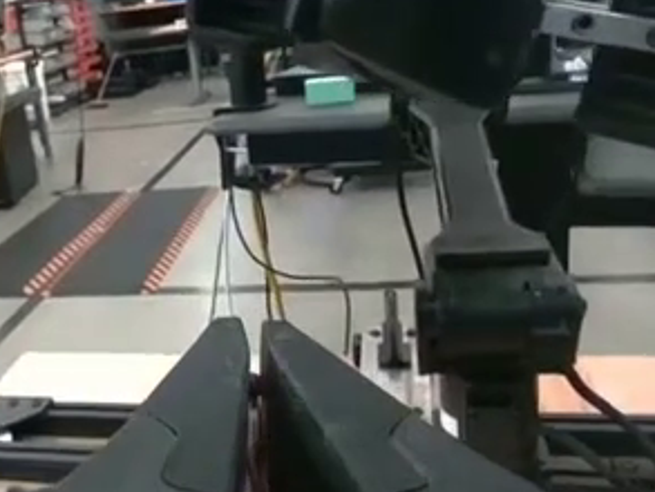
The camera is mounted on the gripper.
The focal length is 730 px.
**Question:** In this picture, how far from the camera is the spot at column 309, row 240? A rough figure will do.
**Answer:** ~3.17 m.

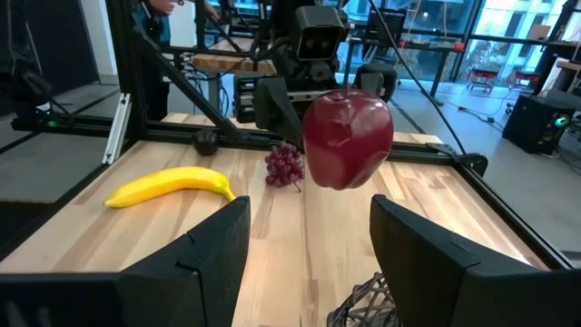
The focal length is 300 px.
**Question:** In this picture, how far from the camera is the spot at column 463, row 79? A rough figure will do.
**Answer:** ~4.26 m.

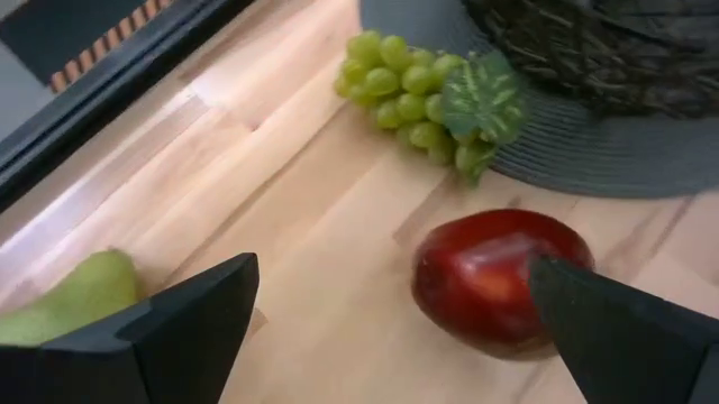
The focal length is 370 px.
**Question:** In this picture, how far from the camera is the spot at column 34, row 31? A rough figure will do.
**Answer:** ~1.36 m.

